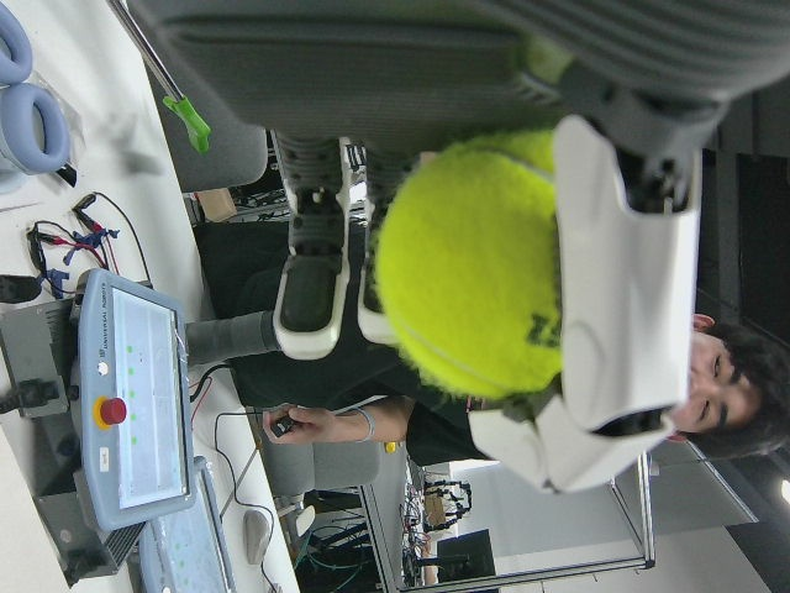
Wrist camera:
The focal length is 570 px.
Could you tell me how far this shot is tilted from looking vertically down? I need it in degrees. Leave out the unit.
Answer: 86
